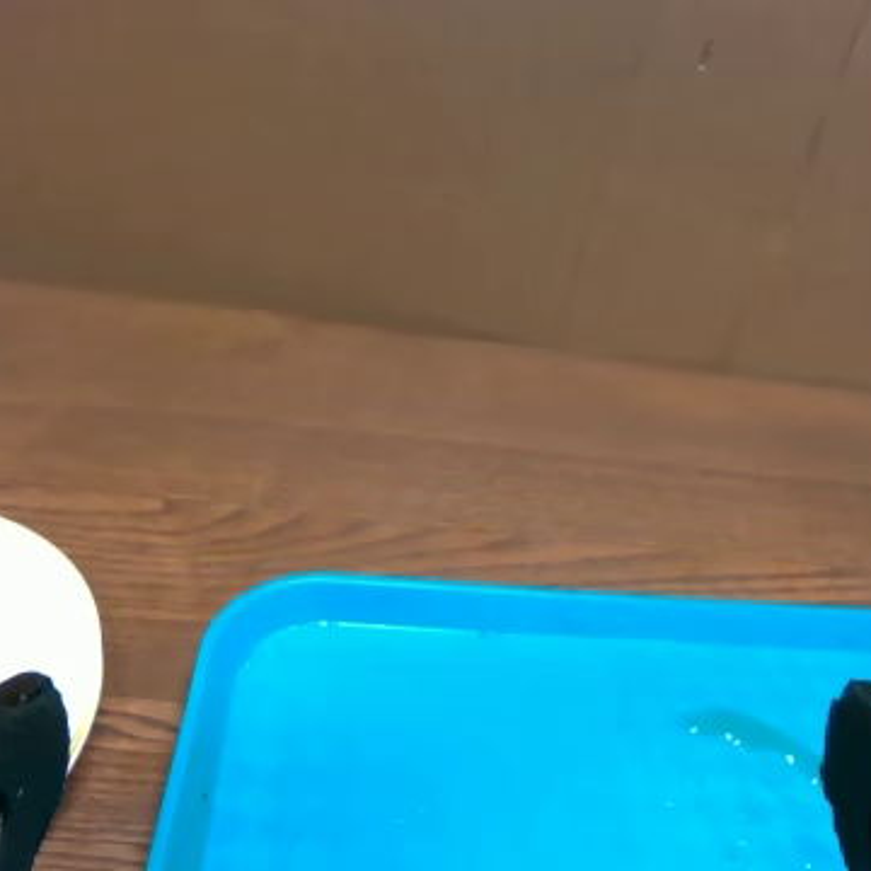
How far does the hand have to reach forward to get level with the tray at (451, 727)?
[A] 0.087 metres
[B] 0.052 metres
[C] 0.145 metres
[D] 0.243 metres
C
